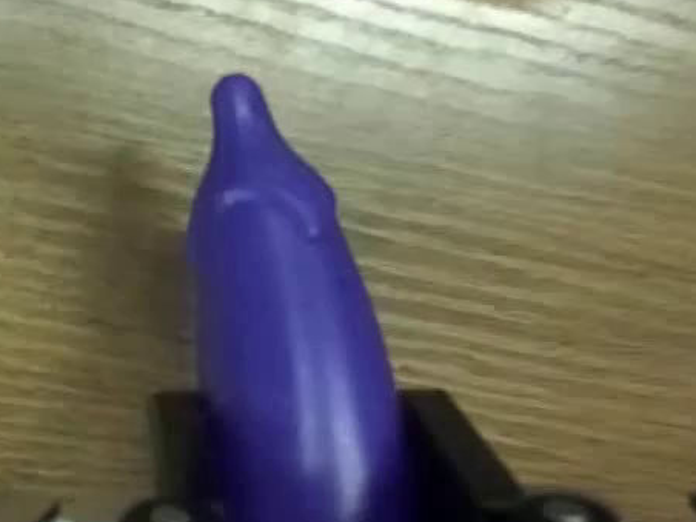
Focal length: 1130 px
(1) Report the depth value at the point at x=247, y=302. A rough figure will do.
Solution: Around 16 centimeters.
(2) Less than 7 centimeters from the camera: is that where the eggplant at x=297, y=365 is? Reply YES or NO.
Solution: NO
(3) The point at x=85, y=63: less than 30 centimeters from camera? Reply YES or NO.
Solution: YES
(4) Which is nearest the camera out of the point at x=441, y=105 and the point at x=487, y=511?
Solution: The point at x=487, y=511 is in front.
